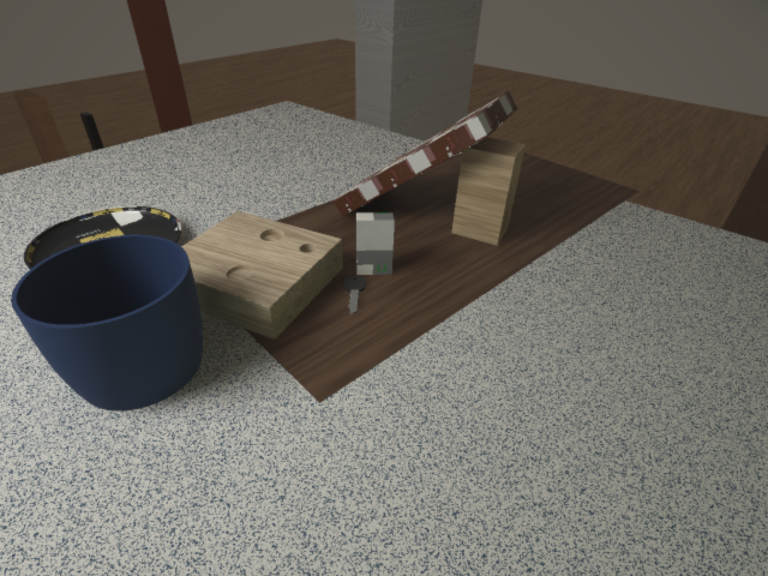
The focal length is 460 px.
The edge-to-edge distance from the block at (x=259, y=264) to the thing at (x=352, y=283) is 1.2 centimetres.
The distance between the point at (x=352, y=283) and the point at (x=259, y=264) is 8.4 centimetres.
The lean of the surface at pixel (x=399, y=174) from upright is 0 deg.
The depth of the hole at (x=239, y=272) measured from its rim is 0.4 centimetres.
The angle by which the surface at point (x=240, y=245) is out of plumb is 90 deg.
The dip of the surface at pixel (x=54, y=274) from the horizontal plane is 90 deg.
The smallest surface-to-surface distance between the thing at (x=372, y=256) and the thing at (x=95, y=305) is 14.4 centimetres.
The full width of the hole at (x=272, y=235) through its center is 2.2 centimetres.
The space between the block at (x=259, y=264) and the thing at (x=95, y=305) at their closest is 1.8 centimetres.
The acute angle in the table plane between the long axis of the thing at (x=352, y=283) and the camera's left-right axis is 89 deg.
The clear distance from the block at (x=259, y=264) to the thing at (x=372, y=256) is 1.3 centimetres.
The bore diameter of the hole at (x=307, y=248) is 1.5 centimetres.
